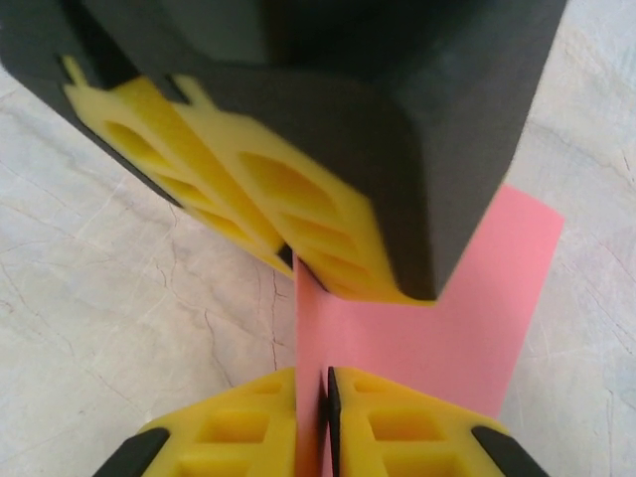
Depth comparison of the point at (x=561, y=160) and the point at (x=178, y=198): the farther is the point at (x=561, y=160).
From the camera's viewpoint, the farther of the point at (x=543, y=238) and the point at (x=396, y=171) is the point at (x=543, y=238).
Along the viewing axis, the point at (x=565, y=140) lies beyond the point at (x=557, y=316) by two inches.
From the viewpoint of this photo, the point at (x=501, y=336) is six inches away.
The straight-line distance between the point at (x=565, y=140) and the point at (x=178, y=198) is nine inches.
